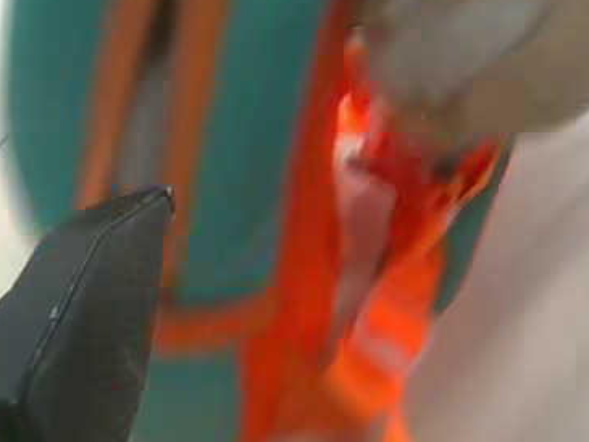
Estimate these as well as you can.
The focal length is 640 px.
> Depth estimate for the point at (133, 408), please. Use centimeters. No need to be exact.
Looks like 8 cm.
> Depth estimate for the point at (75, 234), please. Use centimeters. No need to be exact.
Looks like 8 cm.
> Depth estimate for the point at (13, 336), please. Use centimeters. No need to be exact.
Looks like 6 cm.
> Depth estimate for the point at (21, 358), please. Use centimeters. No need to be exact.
Looks like 6 cm.
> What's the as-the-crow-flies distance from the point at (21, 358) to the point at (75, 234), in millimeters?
Around 20 mm.
